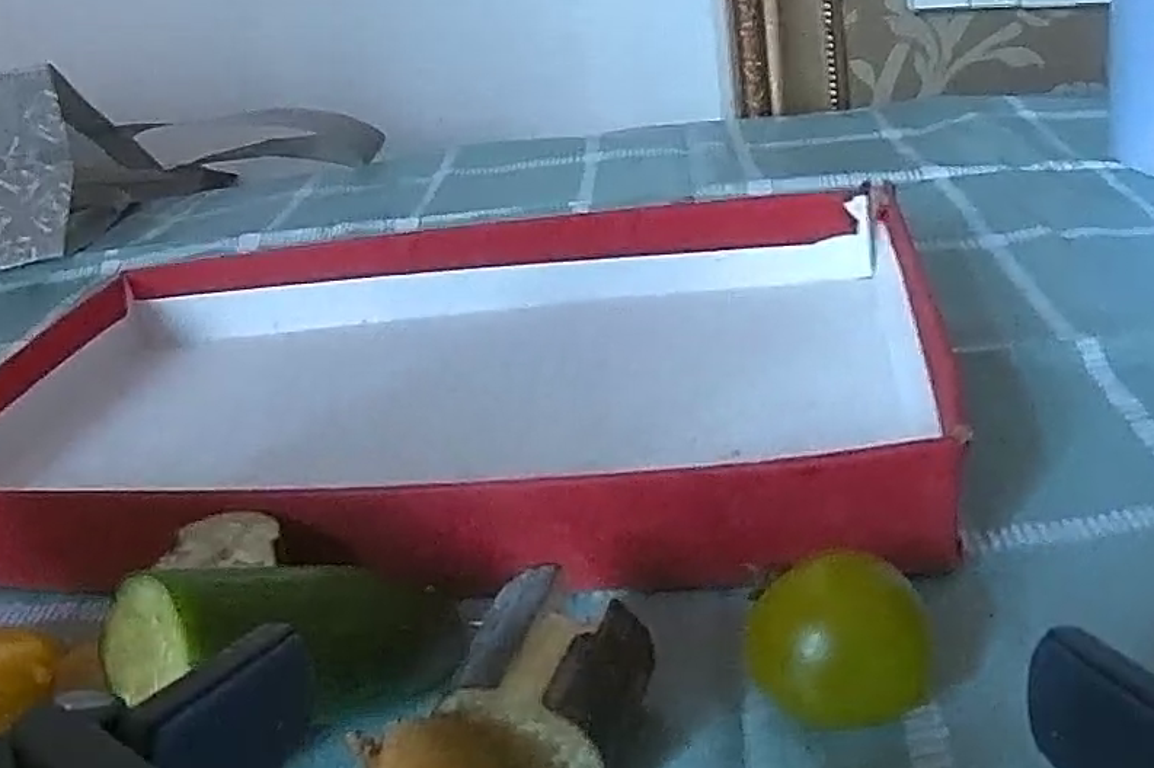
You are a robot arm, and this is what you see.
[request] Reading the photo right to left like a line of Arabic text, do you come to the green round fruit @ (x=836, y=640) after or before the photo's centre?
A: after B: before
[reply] B
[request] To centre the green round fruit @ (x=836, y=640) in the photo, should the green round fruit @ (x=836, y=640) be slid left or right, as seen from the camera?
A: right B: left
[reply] B
